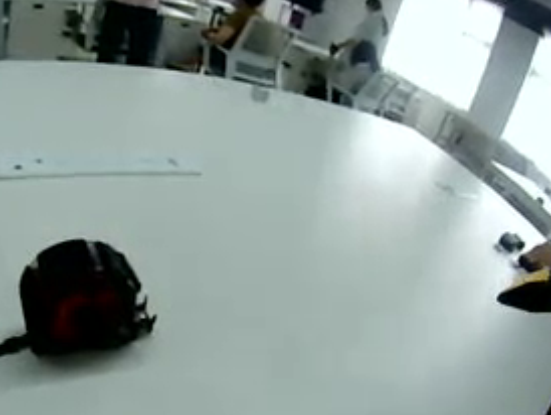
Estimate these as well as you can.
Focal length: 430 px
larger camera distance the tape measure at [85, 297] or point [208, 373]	Point [208, 373].
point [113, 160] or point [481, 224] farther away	Point [481, 224].
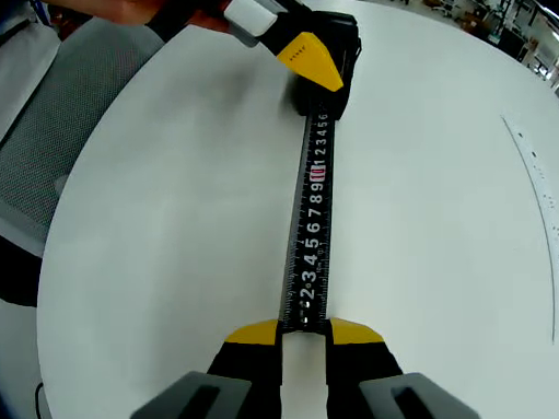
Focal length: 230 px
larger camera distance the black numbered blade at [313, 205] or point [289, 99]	Point [289, 99].
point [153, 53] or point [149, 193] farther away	Point [153, 53].
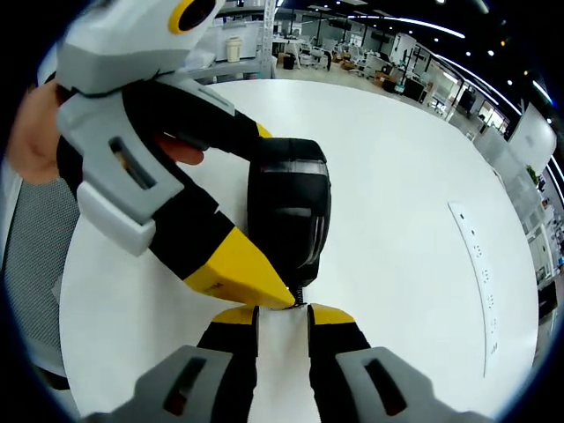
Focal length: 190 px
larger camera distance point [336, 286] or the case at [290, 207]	Point [336, 286].
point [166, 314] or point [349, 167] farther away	Point [349, 167].
